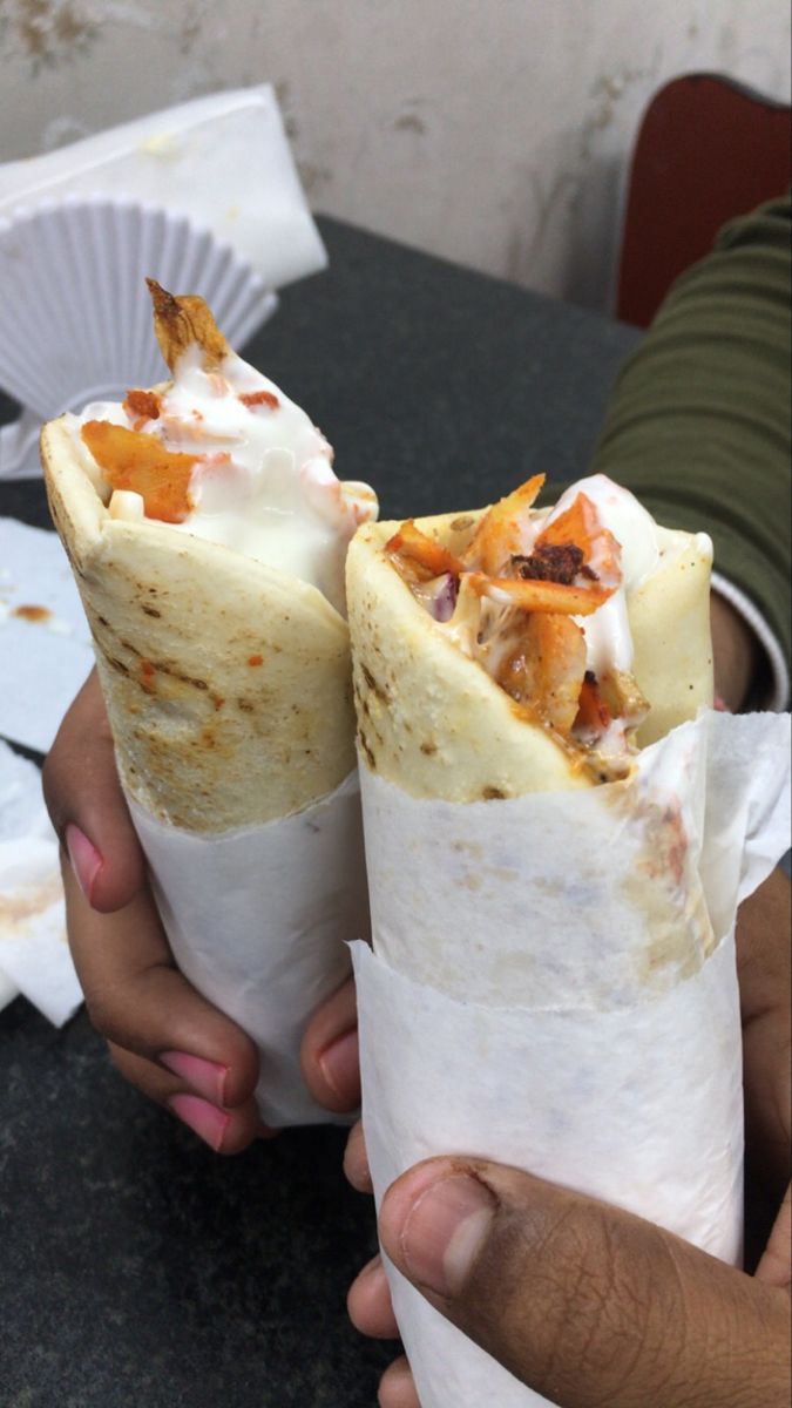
In the depth comparison of pixel (458, 852) and pixel (129, 1008), the closer one is pixel (458, 852).
The depth of the second shawarma wrap near (227, 674) is 0.321 m.
Judging by eye, pixel (273, 983) is 0.381 m from the camera.
The real-world distance between the second shawarma wrap near (227, 674) and pixel (458, 852) is approximately 0.054 m.
The estimated depth of pixel (137, 621) from the camera is 0.314 m.
